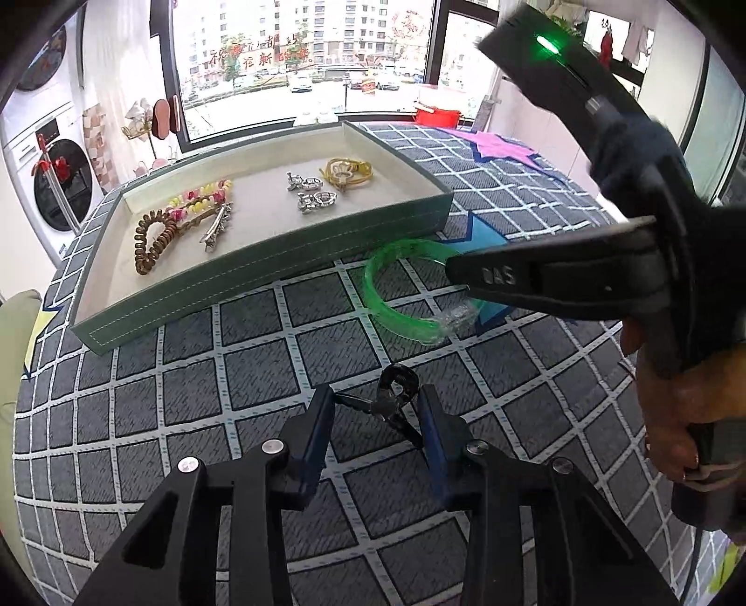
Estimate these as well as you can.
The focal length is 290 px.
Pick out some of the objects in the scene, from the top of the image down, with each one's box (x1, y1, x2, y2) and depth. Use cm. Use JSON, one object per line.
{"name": "red plastic container", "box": [414, 103, 461, 128], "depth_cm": 150.0}
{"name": "yellow hair tie", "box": [319, 158, 373, 192], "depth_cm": 25.2}
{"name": "silver hair clip", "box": [297, 192, 337, 214], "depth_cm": 22.6}
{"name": "silver hair clip", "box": [199, 202, 232, 252], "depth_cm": 19.9}
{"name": "brown coil hair tie", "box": [134, 210, 177, 275], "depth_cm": 16.5}
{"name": "green bracelet", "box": [363, 240, 484, 345], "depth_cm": 15.4}

